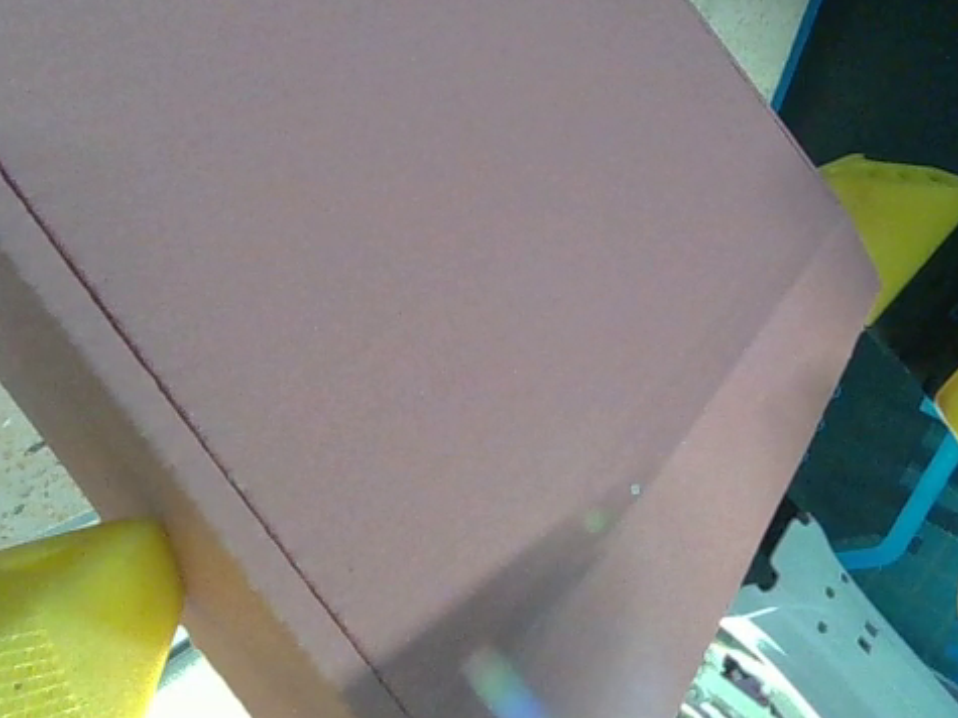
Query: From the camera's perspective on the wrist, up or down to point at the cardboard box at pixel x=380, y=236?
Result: Nudge it up.
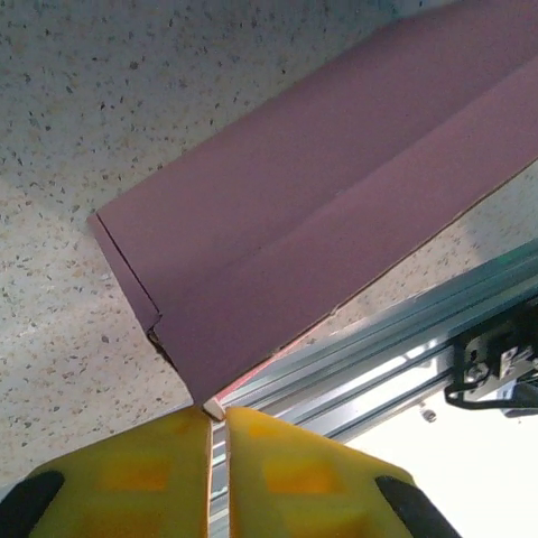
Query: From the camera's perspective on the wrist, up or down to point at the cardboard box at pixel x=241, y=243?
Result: Nudge it up.
